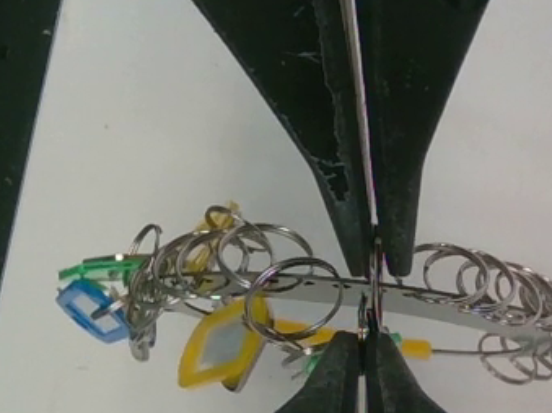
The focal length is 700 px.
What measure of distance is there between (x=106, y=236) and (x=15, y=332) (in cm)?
6.1

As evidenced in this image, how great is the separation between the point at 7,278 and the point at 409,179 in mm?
254

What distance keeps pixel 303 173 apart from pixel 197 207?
0.224 ft

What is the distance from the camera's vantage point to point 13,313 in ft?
1.07

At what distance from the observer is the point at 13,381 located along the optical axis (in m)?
0.32

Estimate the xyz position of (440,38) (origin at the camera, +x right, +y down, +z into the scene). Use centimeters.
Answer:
(2.4, -2.4, 10.0)

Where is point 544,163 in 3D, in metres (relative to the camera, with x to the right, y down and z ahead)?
(0.197, -0.032, 0.496)

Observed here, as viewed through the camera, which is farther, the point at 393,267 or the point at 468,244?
the point at 468,244

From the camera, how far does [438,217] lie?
1.455ft

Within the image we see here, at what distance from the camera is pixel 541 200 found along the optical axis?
1.596 feet

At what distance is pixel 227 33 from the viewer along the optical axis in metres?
0.10

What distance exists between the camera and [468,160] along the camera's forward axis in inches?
18.31

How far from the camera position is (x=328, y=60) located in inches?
4.15

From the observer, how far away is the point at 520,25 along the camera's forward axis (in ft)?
1.70

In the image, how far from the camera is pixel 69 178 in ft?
1.16

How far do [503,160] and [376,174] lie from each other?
1.253ft

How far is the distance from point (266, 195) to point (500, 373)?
19.1cm

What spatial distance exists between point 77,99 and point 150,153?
0.140 feet

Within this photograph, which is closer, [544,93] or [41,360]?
[41,360]

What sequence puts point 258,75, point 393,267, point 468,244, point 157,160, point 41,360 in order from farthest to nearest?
point 468,244 > point 157,160 > point 41,360 > point 393,267 > point 258,75

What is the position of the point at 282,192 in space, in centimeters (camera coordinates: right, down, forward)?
(0.5, -0.7, 40.0)

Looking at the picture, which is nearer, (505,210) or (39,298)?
(39,298)

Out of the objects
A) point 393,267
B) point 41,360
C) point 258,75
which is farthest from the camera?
point 41,360
